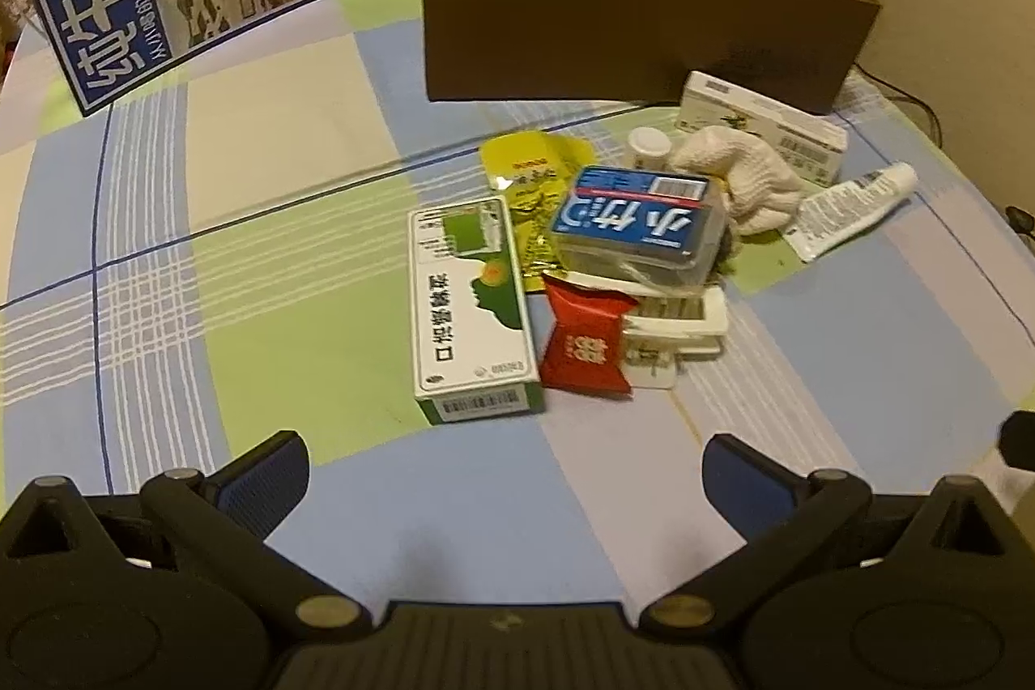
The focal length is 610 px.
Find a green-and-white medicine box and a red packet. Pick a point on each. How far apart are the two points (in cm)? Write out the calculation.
Green-and-white medicine box: pixel (473, 316), depth ≈ 28.2 cm
Red packet: pixel (585, 345), depth ≈ 27.0 cm
Offset across the image ≈ 5.2 cm
Depth offset = 28.2 - 27.0 = 1.2 cm
Total distance = √(offset across the image² + depth offset²) = √(5.2² + 1.2²) = 5.3 cm
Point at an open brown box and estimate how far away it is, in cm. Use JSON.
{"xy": [633, 21], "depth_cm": 37.4}
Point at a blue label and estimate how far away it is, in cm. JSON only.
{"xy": [639, 224], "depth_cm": 29.0}
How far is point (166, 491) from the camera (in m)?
0.08
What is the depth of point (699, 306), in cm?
30.7
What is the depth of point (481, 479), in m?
0.27
